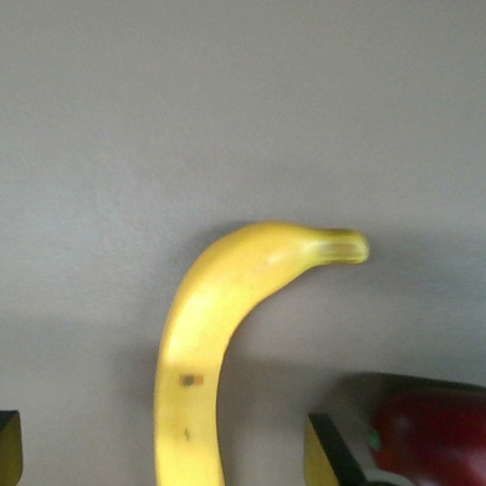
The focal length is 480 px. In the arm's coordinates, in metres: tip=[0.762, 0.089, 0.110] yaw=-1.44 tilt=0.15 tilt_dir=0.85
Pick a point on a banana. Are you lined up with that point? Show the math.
Banana: at (195, 375)
Going straight down, the gripper lands at: (186, 386)
Offset right in the picture ≈ 0.004 m
Offset up in the picture ≈ 0.006 m
Picture right, in the arm's axes = (cos(yaw), sin(yaw)) = (cos(-1.44), sin(-1.44)) = (0.130, -0.991)
Picture up, in the arm's axes = (-sin(yaw), cos(yaw)) = (0.991, 0.130)
Move = offset right × picture right + offset up × picture up = 0.004 × (0.130, -0.991) + 0.006 × (0.991, 0.130) = (0.006, -0.003) m
New position = tip + move = (0.762, 0.089) + (0.006, -0.003) = (0.768, 0.086) m
Distance to move = √(0.006² + (-0.003)²) = 0.007 m
Lined up (within 0.02 m)? 0.007 < 0.02, so yes
